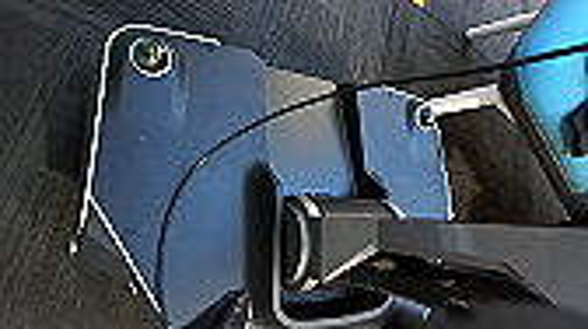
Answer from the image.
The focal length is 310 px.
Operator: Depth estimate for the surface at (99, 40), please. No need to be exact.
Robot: About 63 cm.
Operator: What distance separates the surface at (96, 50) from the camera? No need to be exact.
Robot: About 62 cm.
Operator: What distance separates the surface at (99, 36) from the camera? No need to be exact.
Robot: About 63 cm.
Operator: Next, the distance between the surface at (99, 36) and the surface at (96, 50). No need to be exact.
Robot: About 3 cm.
